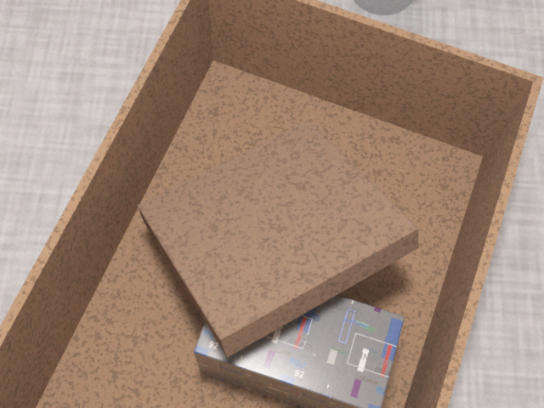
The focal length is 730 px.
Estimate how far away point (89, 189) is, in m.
0.47
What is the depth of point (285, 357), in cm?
46.4
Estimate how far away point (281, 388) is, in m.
0.48
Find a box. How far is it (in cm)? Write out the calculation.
Location: (275, 234)
Endpoints: (181, 281), (364, 176)
Size in the image = sqrt((364 - 181)^2 + (281 - 176)^2) = 211 px
Actual size ≈ 14.1 cm
Depth = focal length * actual size / size in the image = 730 * 14.1 / 211 = 48.8 cm
